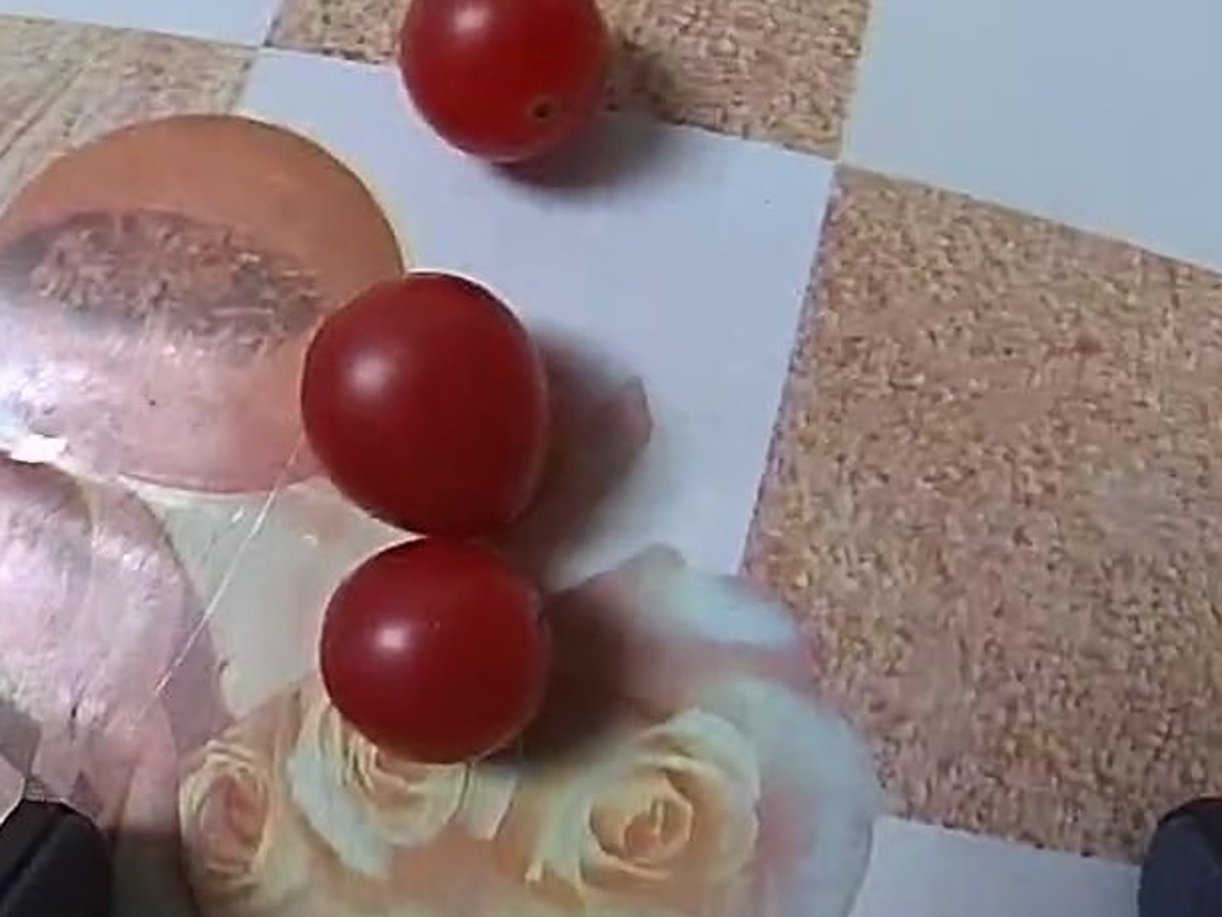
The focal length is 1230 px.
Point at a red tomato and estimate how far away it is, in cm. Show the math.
Pixel: (433, 648)
Endpoints: (319, 644), (552, 658)
Size in the image = √((552 - 319)² + (658 - 644)²) = 233 px
True size ≈ 2.0 cm
Depth = focal length · true size / size in the image = 1230 · 2.0 / 233 = 10.6 cm
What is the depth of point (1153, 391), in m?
0.121
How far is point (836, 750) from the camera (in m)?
0.114
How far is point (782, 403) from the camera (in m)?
0.122
